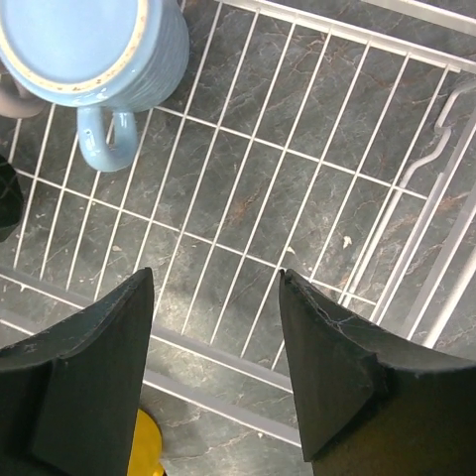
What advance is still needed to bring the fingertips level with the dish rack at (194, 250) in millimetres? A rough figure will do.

133 mm from the fingertips.

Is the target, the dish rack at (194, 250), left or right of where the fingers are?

That's left.

